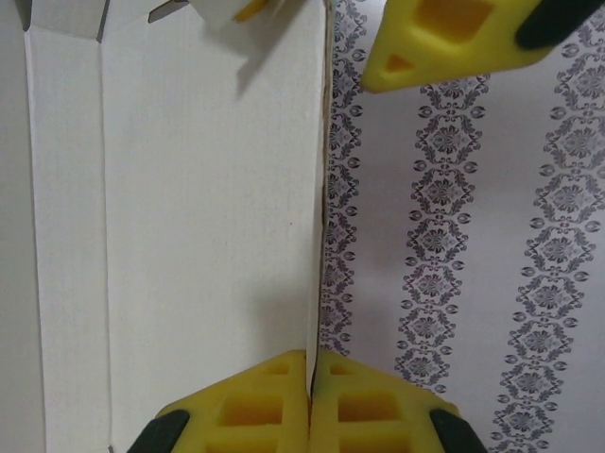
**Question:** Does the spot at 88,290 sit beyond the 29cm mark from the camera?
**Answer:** No.

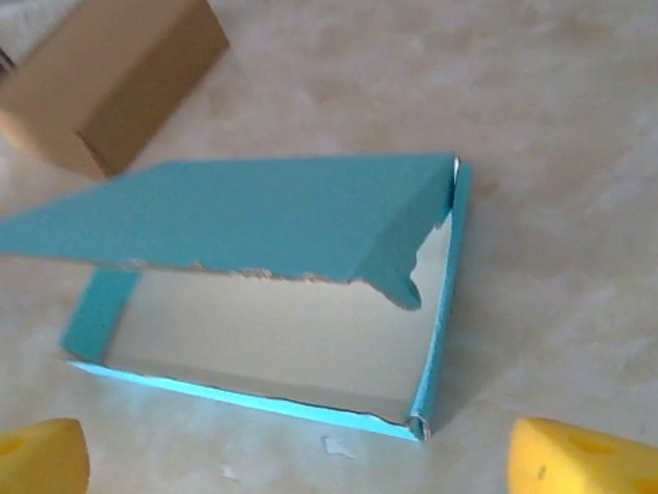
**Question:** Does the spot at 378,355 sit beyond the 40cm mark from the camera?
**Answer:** No.

